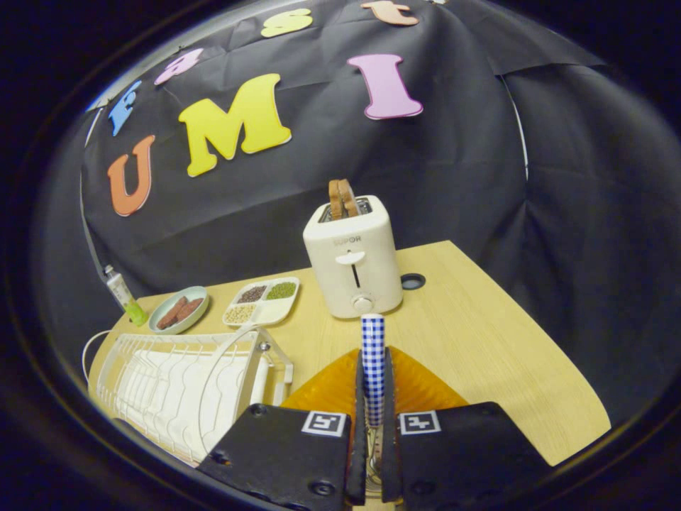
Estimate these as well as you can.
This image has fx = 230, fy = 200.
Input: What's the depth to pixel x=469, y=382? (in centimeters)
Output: Around 17.6 centimeters.
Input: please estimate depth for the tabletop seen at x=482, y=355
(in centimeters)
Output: Around 20.4 centimeters.
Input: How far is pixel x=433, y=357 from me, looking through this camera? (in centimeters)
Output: Around 22.9 centimeters.
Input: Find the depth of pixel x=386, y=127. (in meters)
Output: Around 0.511 meters.
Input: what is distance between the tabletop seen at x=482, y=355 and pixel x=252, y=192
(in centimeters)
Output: Around 65.9 centimeters.
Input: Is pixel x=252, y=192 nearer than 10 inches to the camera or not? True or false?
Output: False.
